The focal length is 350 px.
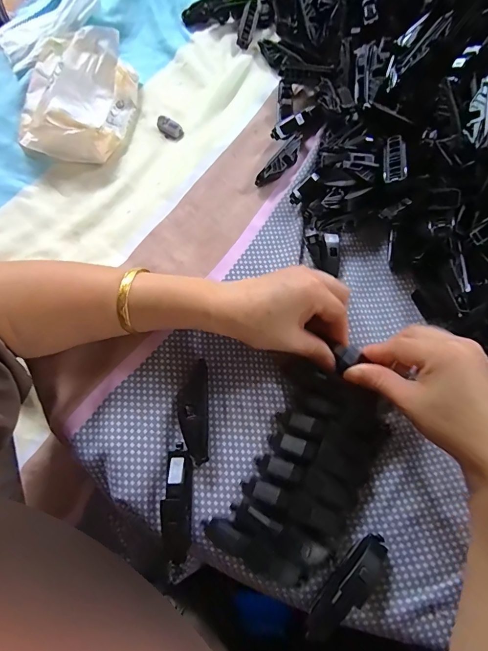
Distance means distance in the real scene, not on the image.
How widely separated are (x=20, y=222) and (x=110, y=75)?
19.7 cm

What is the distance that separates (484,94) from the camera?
33.1 centimetres

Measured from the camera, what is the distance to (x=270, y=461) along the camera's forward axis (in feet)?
0.90

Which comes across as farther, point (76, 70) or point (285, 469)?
point (76, 70)

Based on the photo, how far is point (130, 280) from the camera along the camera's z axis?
0.27m

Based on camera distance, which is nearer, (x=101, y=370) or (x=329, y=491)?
(x=329, y=491)

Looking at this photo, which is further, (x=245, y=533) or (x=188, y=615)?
(x=188, y=615)

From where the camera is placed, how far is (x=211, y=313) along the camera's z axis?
0.26 m

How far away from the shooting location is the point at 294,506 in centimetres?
25.2

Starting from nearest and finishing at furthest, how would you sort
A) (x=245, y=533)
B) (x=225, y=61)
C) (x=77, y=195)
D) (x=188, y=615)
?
(x=245, y=533) → (x=188, y=615) → (x=77, y=195) → (x=225, y=61)

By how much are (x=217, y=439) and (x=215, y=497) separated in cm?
4.3

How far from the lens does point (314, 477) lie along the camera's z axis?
26.0cm

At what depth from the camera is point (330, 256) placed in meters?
0.34

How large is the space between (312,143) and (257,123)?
0.224 feet

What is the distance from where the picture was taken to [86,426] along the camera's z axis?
28.5cm

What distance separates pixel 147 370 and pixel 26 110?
1.086ft

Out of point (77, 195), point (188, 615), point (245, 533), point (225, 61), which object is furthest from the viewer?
point (225, 61)

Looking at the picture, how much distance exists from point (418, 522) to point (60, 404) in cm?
29.9

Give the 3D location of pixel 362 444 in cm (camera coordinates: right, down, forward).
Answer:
(9.1, 9.1, 27.2)

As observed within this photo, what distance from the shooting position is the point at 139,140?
0.40 m

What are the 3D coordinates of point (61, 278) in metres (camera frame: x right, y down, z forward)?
(-0.140, -0.036, 0.272)

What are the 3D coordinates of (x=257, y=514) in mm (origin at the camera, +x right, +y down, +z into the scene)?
(10, 135, 255)

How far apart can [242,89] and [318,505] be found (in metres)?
0.46
